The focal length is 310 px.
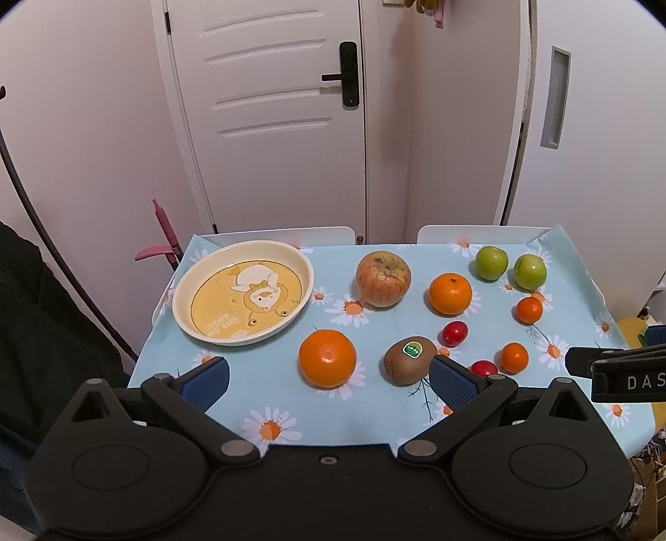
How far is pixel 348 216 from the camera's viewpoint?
145.4cm

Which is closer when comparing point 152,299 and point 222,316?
point 222,316

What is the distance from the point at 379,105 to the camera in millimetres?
1076

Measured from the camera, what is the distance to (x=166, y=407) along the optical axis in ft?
0.241

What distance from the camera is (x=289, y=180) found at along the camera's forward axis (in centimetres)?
132.7

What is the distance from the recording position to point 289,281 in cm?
44.7

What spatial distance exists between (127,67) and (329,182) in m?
0.992

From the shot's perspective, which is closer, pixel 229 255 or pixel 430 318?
pixel 430 318

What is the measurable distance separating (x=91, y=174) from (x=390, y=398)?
0.958 meters

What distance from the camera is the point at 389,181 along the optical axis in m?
1.319

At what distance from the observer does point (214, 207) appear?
4.631 feet

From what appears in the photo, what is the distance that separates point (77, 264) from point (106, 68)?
2.094 ft

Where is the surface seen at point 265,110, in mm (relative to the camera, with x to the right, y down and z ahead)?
(-258, -723, 1104)

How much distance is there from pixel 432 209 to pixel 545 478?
1046mm

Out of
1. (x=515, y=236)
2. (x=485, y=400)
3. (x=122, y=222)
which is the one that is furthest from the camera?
(x=122, y=222)

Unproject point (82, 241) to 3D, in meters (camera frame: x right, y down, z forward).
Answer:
(-0.690, -0.131, 0.661)

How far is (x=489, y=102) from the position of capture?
0.470 m

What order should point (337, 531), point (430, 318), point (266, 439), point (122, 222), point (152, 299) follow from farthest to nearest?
point (152, 299)
point (122, 222)
point (430, 318)
point (266, 439)
point (337, 531)

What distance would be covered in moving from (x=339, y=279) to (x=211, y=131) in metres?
1.093

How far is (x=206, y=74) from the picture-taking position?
0.971m

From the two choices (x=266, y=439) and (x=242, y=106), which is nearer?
(x=266, y=439)

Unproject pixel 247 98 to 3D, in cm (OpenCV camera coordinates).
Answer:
(-33.1, -77.1, 106.1)

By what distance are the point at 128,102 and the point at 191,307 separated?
921 millimetres
